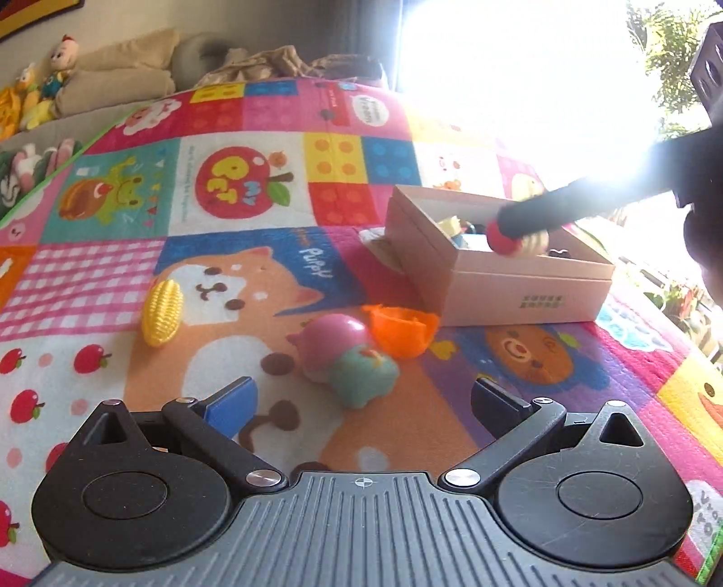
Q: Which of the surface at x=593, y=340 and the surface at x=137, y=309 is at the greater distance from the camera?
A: the surface at x=593, y=340
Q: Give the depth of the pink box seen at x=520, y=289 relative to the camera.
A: around 0.263 metres
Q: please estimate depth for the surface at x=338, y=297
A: around 0.296 metres
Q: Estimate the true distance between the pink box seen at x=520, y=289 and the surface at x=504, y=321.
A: around 0.034 metres
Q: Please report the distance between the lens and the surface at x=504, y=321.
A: around 0.281 metres
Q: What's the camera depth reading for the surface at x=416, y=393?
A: around 0.210 metres
